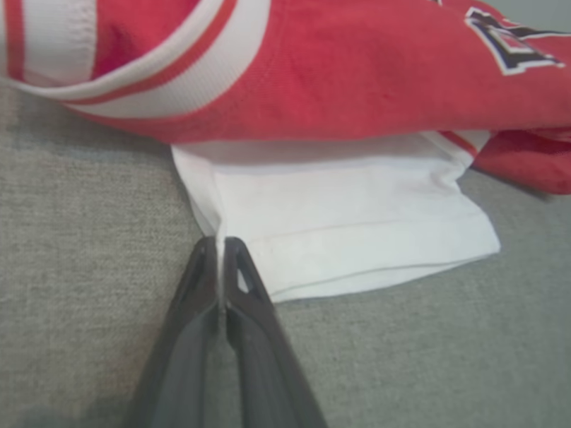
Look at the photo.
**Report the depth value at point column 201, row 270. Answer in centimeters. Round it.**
9 centimeters

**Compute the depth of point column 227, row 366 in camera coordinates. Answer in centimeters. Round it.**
9 centimeters

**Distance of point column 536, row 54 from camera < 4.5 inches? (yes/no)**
no

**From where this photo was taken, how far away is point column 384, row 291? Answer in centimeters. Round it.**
13 centimeters

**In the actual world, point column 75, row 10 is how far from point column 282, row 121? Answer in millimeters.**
57 millimeters

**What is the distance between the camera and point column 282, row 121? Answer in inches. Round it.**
4 inches

